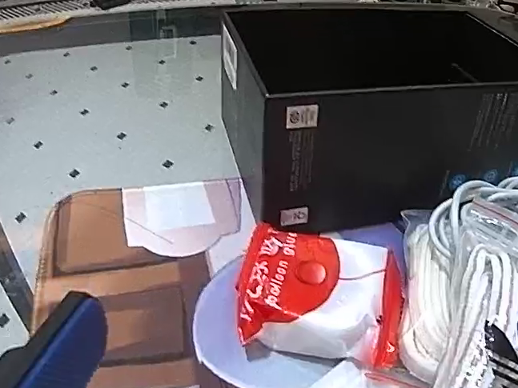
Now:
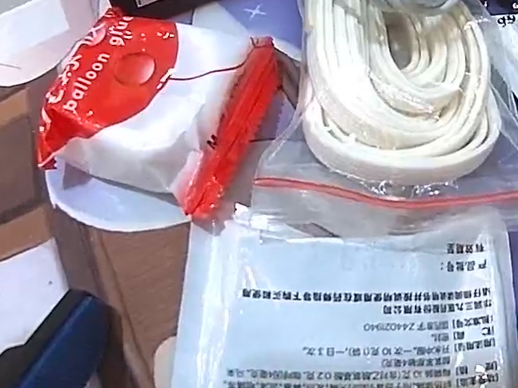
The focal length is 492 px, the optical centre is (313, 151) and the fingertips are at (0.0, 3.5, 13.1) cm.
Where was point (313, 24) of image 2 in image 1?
[416, 271]
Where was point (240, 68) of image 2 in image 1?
[387, 274]
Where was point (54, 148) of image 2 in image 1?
[255, 329]
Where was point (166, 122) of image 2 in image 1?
[350, 308]
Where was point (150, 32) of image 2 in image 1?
[314, 246]
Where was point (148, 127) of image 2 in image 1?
[335, 313]
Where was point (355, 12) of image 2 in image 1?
[446, 269]
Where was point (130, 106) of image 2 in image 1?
[314, 299]
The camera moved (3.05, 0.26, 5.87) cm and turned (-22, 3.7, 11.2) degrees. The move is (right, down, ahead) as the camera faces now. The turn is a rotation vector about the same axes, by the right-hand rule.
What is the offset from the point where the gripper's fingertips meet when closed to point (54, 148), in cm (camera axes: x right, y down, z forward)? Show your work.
Match in image 1: (255, 329)
Lens distortion: too large to triangulate
Estimated depth ≈ 12.0 cm
Right of the camera ≈ -7.0 cm
Down from the camera ≈ -0.1 cm
Offset = (right, down, depth) - fingertips = (-7.0, -0.1, 12.0) - (0.0, 3.5, 13.1) = (-7.0, -3.6, -1.1) cm
Between the fingers? no
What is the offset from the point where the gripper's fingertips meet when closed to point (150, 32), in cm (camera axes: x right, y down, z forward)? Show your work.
Match in image 1: (314, 246)
Lens distortion: too large to triangulate
Estimated depth ≈ 13.4 cm
Right of the camera ≈ -4.7 cm
Down from the camera ≈ -3.4 cm
Offset = (right, down, depth) - fingertips = (-4.7, -3.4, 13.4) - (0.0, 3.5, 13.1) = (-4.7, -6.9, 0.3) cm
Between the fingers? no
